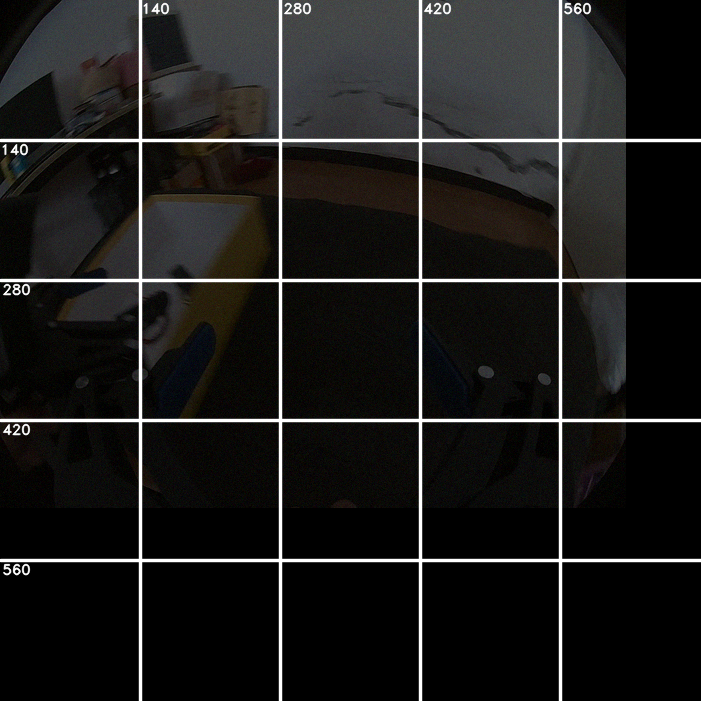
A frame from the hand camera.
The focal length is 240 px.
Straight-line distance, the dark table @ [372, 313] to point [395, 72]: 140 cm.
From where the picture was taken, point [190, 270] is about 38 cm away.
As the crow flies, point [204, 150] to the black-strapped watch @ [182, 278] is 116 cm.
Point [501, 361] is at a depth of 24 cm.
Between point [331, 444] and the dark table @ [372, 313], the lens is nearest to point [331, 444].
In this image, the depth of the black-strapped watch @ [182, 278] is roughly 29 cm.
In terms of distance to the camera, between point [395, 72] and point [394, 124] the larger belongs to point [394, 124].
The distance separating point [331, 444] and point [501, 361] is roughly 26 cm.
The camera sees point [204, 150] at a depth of 116 cm.
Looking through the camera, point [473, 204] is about 124 cm away.
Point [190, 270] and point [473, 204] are 152 cm apart.
